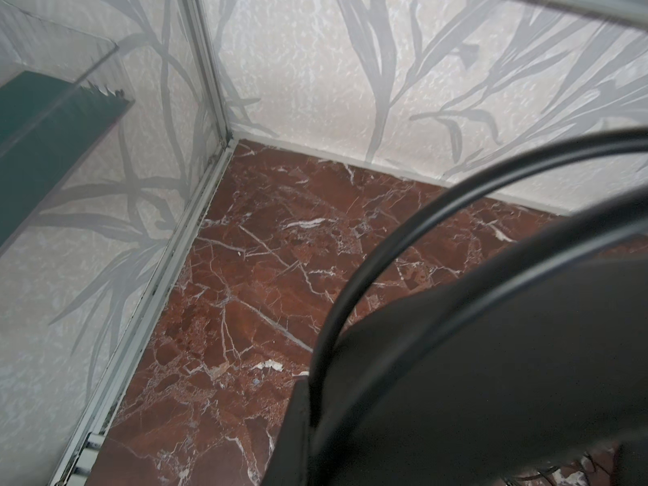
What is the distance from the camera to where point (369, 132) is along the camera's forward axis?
65.9cm

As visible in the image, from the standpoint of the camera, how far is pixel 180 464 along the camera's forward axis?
0.406 meters

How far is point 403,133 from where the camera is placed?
2.118 feet

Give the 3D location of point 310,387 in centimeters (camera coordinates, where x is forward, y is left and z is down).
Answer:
(8.7, 0.5, 4.3)

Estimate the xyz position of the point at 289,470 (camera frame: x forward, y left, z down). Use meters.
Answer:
(0.061, 0.008, 0.048)

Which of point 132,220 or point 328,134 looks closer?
point 132,220

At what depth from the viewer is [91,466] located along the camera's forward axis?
0.396 meters

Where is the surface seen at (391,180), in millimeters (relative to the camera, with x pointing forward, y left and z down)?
(691, -169, -149)

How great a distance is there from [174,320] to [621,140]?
56.7 centimetres

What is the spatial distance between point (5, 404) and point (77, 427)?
0.495 ft

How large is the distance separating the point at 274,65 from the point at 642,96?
68.3 centimetres

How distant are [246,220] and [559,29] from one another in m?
0.629

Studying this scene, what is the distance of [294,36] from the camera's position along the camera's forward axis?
514 mm

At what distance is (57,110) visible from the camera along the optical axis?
247 mm

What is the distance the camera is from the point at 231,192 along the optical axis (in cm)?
62.3

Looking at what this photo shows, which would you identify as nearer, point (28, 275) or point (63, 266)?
point (28, 275)

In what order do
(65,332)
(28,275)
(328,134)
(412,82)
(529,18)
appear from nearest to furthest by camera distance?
1. (28,275)
2. (65,332)
3. (529,18)
4. (412,82)
5. (328,134)

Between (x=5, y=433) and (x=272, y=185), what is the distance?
546 mm

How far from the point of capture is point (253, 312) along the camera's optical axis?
0.512 metres

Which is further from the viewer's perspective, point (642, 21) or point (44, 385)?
point (642, 21)

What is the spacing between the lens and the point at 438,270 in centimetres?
59.6

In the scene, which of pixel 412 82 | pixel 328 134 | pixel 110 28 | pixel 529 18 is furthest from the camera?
pixel 328 134

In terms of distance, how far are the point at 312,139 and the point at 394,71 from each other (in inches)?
9.74
